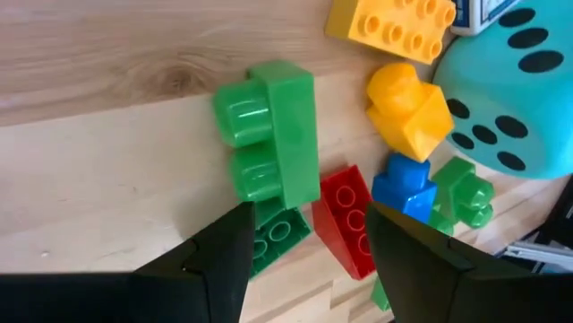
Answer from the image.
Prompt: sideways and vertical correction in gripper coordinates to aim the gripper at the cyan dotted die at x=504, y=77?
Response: right 10.4 centimetres, up 4.7 centimetres

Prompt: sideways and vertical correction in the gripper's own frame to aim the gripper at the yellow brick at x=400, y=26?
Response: right 4.2 centimetres, up 7.0 centimetres

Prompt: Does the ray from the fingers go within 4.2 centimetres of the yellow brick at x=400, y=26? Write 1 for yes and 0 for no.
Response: 0

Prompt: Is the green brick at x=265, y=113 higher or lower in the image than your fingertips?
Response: higher

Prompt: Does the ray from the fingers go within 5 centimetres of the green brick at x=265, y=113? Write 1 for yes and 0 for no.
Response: 1

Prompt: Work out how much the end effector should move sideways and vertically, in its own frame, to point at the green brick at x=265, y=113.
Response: left 1.9 centimetres, up 3.5 centimetres

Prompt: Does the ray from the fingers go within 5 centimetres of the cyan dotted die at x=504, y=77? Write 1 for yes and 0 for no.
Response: 0

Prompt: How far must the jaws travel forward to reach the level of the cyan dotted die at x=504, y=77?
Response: 6.2 centimetres

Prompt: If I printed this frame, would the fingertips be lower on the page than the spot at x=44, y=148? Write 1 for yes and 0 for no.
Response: 1

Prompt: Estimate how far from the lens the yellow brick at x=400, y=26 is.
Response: 13.4 centimetres

